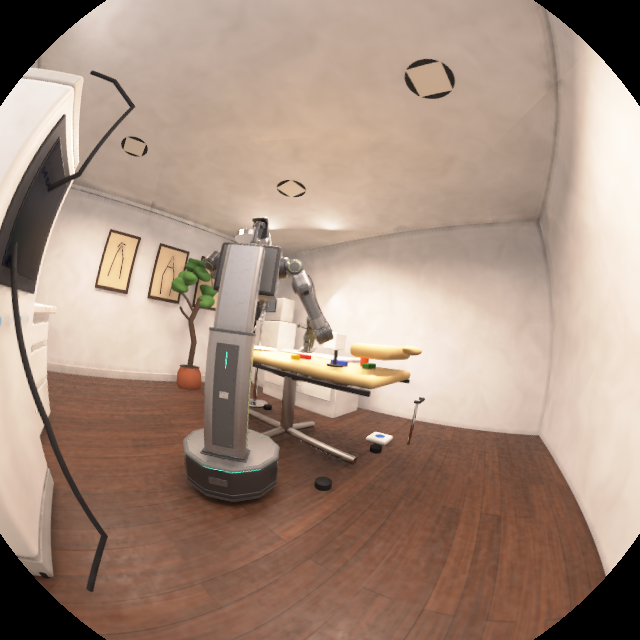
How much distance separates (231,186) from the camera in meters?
2.430

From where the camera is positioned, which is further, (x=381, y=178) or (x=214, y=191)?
(x=214, y=191)

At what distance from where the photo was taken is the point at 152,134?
132.9cm

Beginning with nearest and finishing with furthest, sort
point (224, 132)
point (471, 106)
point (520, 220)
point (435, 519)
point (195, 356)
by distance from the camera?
point (435, 519) < point (471, 106) < point (224, 132) < point (520, 220) < point (195, 356)

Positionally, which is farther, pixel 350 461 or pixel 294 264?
pixel 350 461

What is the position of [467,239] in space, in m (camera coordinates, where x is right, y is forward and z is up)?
(1.998, 2.570, 1.090)

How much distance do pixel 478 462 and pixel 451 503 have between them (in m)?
0.726

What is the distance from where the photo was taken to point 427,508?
3.050 feet

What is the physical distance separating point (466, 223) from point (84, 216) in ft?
18.066

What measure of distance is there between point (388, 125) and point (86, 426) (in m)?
3.443

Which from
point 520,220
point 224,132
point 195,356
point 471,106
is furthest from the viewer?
point 195,356

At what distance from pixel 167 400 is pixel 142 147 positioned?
9.550 ft

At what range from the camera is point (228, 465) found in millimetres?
927

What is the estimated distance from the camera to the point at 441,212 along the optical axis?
8.139 feet

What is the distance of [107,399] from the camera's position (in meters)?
1.638

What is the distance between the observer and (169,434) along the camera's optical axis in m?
1.474

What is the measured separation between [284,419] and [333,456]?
56.8 cm

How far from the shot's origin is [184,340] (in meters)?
3.391

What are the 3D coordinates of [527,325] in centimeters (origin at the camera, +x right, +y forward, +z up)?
(246.7, 197.7, -6.5)

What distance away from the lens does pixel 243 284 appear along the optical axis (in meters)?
1.098

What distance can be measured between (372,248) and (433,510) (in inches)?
136.00

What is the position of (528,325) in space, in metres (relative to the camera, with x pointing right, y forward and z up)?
(2.478, 1.968, -0.065)

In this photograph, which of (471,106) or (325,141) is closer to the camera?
(471,106)
